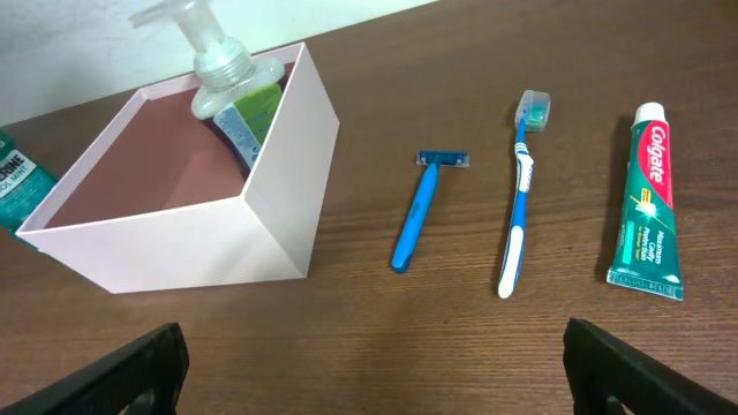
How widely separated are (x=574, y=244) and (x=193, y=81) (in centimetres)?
37.1

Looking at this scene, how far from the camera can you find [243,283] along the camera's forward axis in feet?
0.967

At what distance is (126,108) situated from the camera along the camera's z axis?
36.7cm

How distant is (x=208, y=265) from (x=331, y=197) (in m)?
0.115

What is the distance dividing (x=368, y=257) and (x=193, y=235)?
121 mm

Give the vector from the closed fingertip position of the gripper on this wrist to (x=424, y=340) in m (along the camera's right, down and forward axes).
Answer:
(0.036, 0.046, 0.129)

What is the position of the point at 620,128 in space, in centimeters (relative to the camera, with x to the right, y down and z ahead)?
(19.5, -5.9, 28.3)

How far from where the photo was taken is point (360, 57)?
0.493 metres

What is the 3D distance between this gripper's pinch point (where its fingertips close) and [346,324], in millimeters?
158

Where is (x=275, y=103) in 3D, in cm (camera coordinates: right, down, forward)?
(-7.2, -8.2, 29.6)

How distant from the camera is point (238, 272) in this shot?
28.0cm

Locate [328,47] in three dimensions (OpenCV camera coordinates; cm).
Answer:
(-5.5, -23.1, 54.4)

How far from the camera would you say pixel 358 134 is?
0.381 metres

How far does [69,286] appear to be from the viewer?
1.189 feet

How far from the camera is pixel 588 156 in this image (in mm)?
276

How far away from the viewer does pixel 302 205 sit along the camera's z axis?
288 mm

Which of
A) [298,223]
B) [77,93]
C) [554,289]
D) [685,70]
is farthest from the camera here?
[77,93]

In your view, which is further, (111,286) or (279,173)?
(111,286)

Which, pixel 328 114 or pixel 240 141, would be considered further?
pixel 328 114

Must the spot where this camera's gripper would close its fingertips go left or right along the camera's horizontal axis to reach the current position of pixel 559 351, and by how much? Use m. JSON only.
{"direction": "right", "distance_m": 0.104}

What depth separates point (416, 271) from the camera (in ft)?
0.841

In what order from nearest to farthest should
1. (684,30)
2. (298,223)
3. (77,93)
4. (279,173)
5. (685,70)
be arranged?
1. (279,173)
2. (298,223)
3. (685,70)
4. (684,30)
5. (77,93)

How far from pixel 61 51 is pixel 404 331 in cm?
77.3

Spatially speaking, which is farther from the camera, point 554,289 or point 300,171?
point 300,171

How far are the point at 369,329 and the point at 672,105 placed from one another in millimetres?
283

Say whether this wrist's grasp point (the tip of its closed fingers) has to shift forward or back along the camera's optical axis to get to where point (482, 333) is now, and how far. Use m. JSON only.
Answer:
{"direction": "forward", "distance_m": 0.121}

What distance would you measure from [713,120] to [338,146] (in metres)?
0.297
